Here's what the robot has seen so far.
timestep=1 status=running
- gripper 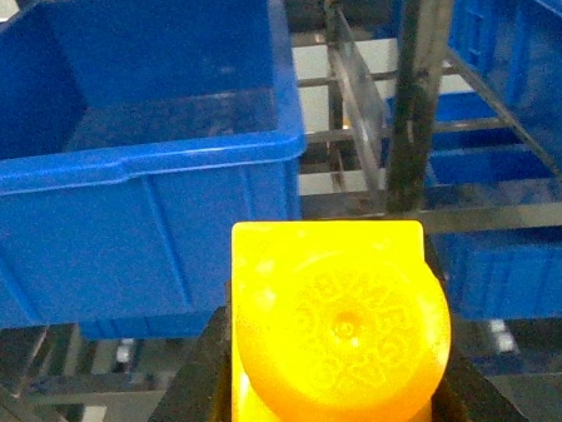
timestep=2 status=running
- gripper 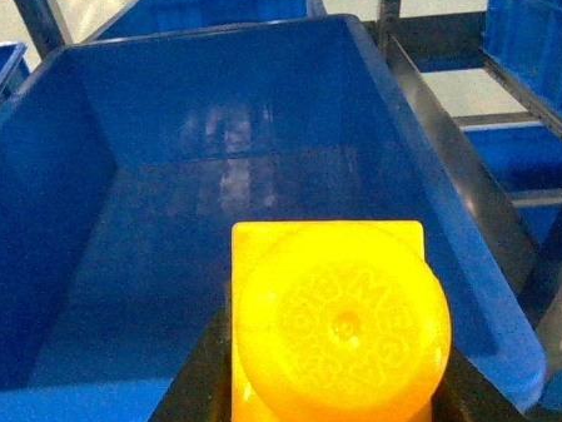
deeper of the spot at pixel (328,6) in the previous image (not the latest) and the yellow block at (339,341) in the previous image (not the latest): the spot at pixel (328,6) in the previous image (not the latest)
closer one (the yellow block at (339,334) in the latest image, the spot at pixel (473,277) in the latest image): the yellow block at (339,334) in the latest image
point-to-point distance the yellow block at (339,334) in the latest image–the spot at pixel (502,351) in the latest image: 0.167 meters
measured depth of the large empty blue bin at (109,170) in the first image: 0.318 meters
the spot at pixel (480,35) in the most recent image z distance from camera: 0.997 meters
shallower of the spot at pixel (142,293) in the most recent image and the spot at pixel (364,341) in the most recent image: the spot at pixel (364,341) in the most recent image
